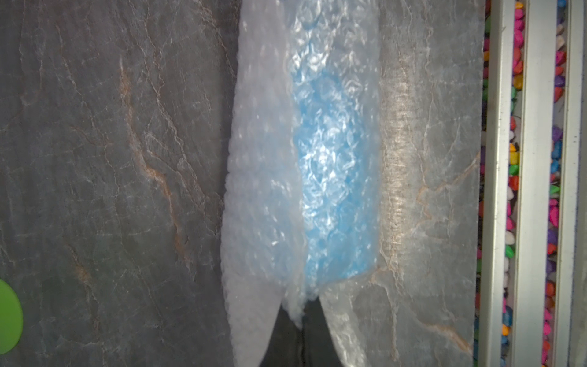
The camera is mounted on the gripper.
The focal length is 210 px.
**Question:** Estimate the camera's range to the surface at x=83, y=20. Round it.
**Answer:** 18 cm.

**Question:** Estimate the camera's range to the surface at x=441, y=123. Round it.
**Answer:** 16 cm.

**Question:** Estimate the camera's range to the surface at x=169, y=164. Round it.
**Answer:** 18 cm.

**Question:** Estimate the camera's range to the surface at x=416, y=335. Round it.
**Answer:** 17 cm.

